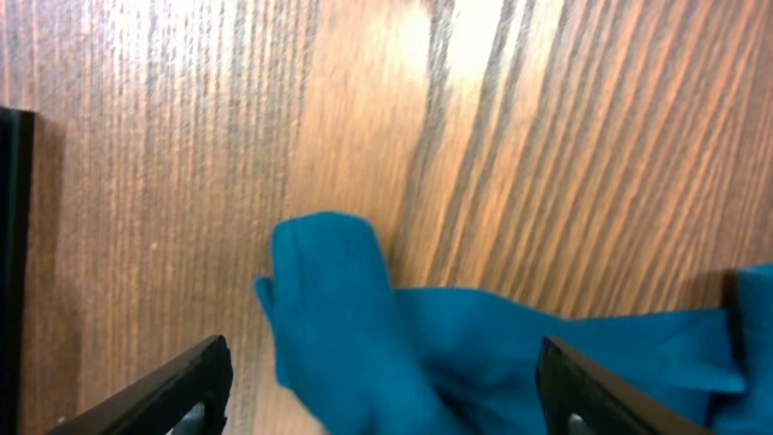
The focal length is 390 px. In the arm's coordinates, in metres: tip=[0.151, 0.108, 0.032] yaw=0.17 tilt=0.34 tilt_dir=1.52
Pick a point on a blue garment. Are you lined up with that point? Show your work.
Blue garment: at (406, 361)
Where the gripper would land: (380, 341)
Offset right in the image ~ 0.006 m
Offset up in the image ~ -0.005 m
Image right, in the arm's axes = (cos(yaw), sin(yaw)) = (cos(0.17), sin(0.17)) = (0.986, 0.169)
Image up, in the arm's axes = (-sin(yaw), cos(yaw)) = (-0.169, 0.986)
Move = offset right * image right + offset up * image up = 0.006 * (0.986, 0.169) + (-0.005) * (-0.169, 0.986) = (0.007, -0.004) m
Target = tip + move = (0.151, 0.108) + (0.007, -0.004) = (0.158, 0.104) m
Distance to move = sqrt(0.007**2 + (-0.004)**2) = 0.008 m
Lined up (within 0.02 m)? 0.008 < 0.02, so yes
